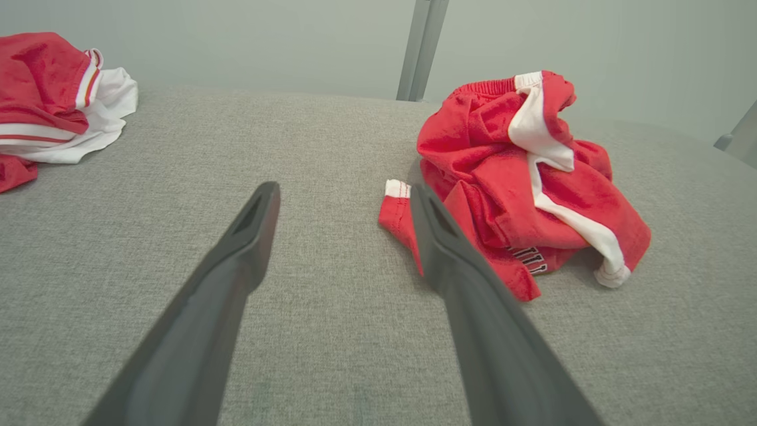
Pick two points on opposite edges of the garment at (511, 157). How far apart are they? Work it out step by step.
Physical span ≈ 15.3 cm
Edges: (472, 83), (566, 260)
Span in pixels = √((566 - 472)² + (260 - 83)²) = 200 px
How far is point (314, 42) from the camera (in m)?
0.710
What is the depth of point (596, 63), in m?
0.771
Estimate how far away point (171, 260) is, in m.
0.205
